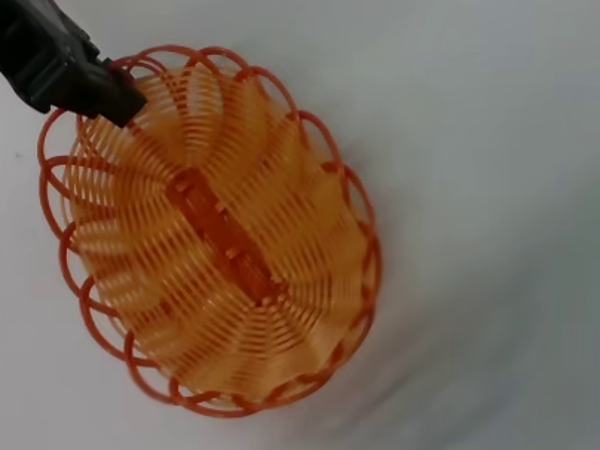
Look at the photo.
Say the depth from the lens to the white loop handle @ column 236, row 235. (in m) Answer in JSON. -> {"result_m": null}
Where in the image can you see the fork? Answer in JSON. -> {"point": null}
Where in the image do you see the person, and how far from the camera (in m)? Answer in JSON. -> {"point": null, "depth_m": null}
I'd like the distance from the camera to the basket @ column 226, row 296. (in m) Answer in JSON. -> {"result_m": 0.331}
